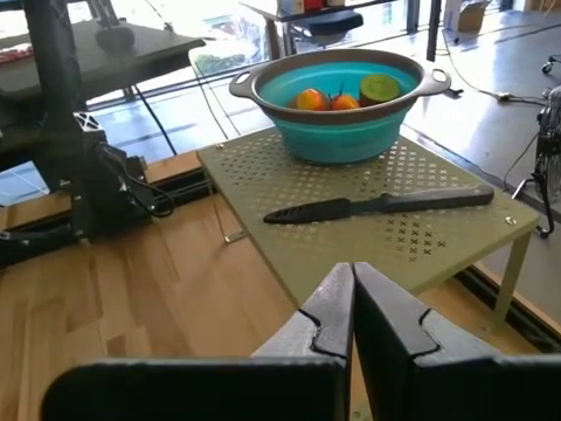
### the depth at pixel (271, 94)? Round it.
Around 46 centimeters.

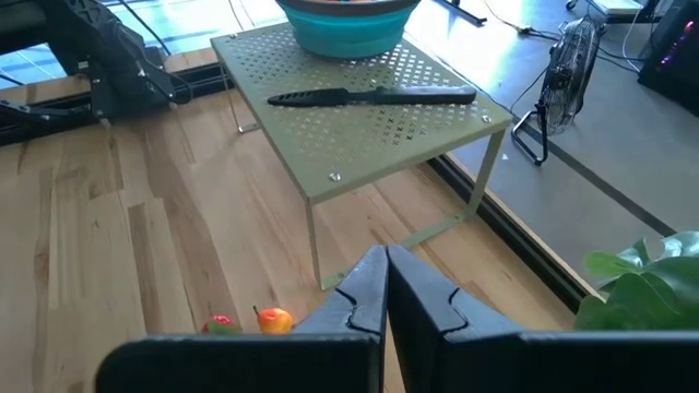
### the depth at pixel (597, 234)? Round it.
Around 152 centimeters.

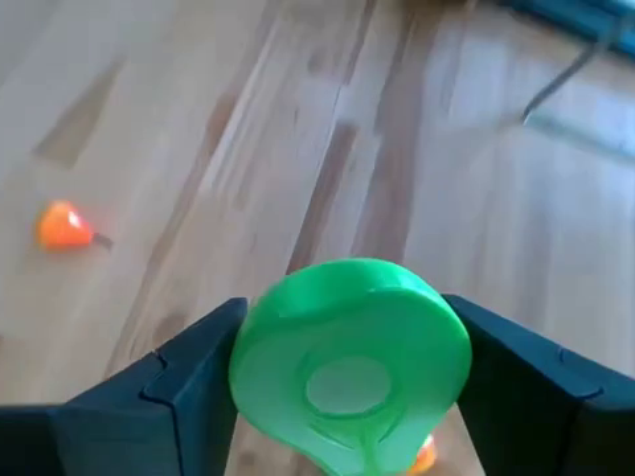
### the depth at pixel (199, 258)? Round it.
Around 32 centimeters.

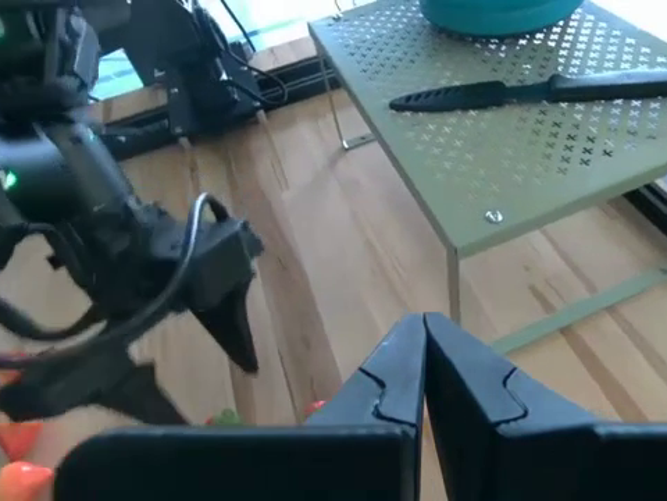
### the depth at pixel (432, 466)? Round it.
Around 31 centimeters.

